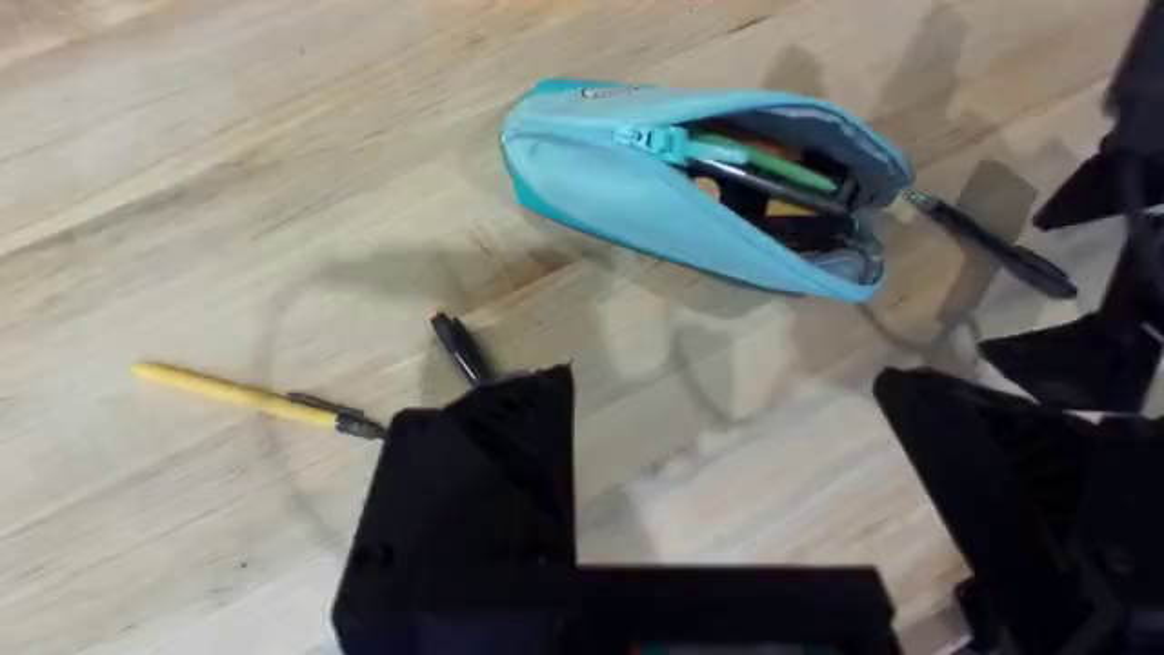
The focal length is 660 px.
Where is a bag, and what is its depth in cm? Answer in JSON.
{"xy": [595, 135], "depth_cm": 32.7}
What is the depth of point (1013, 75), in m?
0.463
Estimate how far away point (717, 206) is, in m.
0.328
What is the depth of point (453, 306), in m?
0.403
